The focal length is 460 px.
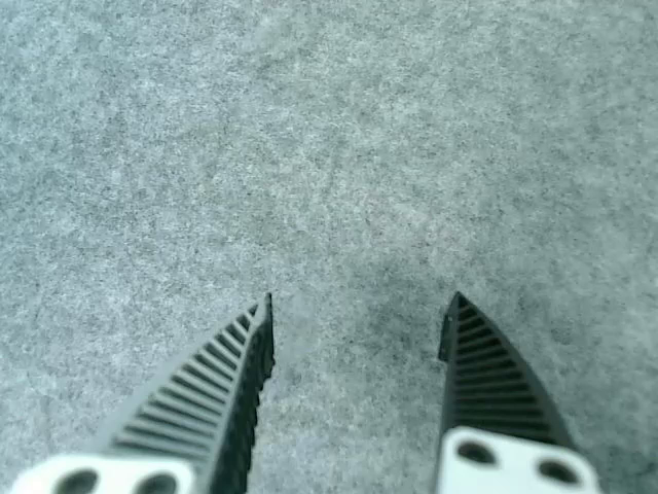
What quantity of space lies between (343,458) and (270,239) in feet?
0.300

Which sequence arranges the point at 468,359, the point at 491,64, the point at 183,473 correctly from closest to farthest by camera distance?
the point at 183,473 < the point at 468,359 < the point at 491,64

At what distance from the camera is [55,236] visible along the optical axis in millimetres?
203

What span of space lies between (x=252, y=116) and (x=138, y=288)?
89 millimetres

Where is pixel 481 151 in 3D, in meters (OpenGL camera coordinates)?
(0.064, 0.041, -0.195)

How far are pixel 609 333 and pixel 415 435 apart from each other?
0.278ft

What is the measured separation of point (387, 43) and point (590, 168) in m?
0.102

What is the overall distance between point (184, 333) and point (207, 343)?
0.094 m

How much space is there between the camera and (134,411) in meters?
0.084

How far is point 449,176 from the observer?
0.194 m

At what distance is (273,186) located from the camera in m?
0.200

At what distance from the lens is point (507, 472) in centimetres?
7.0

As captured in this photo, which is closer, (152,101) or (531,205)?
(531,205)

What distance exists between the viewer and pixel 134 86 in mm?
213

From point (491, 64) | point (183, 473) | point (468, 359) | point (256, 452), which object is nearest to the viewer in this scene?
point (183, 473)

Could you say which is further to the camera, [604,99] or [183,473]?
[604,99]

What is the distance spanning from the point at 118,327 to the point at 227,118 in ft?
0.332

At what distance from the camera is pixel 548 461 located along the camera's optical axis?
2.89 inches

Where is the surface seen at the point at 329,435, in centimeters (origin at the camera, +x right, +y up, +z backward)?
(0.1, -7.2, -18.1)

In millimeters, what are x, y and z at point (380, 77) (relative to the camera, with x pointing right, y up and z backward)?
(23, 76, -206)

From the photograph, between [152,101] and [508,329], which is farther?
[152,101]

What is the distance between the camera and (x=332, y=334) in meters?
0.188

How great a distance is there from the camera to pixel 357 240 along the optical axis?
0.635 feet
